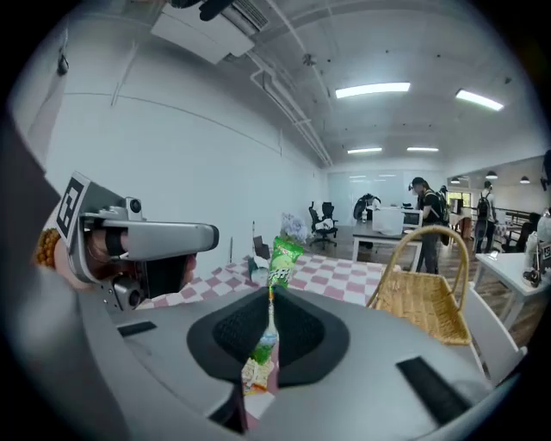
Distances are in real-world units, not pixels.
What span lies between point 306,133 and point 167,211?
2.911 metres

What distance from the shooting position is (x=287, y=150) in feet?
8.431

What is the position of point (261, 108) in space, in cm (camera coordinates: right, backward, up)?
(-22.1, -179.9, 187.4)

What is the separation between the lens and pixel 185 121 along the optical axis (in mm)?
918

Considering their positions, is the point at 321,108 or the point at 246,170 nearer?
the point at 246,170

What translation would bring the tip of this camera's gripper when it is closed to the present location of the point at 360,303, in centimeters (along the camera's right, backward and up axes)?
(32.7, -27.3, -26.3)

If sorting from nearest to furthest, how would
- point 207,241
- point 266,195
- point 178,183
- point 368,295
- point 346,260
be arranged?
point 207,241
point 368,295
point 346,260
point 178,183
point 266,195

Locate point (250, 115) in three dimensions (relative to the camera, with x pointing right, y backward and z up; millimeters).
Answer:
(-360, -1613, 1528)

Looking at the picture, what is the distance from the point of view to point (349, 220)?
15.288 feet

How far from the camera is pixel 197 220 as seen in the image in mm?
1149

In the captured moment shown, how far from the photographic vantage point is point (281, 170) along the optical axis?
92.80 inches

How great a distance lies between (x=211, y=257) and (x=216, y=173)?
909mm

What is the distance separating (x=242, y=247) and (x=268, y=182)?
109.6 cm

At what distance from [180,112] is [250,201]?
1.302 meters

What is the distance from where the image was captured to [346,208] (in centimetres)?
465.6

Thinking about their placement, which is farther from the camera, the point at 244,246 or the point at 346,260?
the point at 244,246

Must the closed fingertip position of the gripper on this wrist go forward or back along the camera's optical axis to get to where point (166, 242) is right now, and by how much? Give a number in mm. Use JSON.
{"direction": "back", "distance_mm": 28}

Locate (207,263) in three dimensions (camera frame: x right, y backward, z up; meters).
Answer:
(-0.701, -1.243, -0.478)

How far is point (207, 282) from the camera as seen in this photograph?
1.892 feet

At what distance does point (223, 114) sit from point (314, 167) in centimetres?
348.4

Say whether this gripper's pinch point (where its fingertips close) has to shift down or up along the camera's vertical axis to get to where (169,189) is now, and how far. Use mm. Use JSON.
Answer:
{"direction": "up", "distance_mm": 305}

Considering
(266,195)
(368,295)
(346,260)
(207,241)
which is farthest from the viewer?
(266,195)

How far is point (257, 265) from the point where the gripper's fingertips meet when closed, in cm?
53.7

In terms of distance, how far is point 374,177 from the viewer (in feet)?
12.793

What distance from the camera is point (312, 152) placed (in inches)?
153.90

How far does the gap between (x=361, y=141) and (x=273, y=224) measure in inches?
184.94

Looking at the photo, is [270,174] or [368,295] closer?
[368,295]
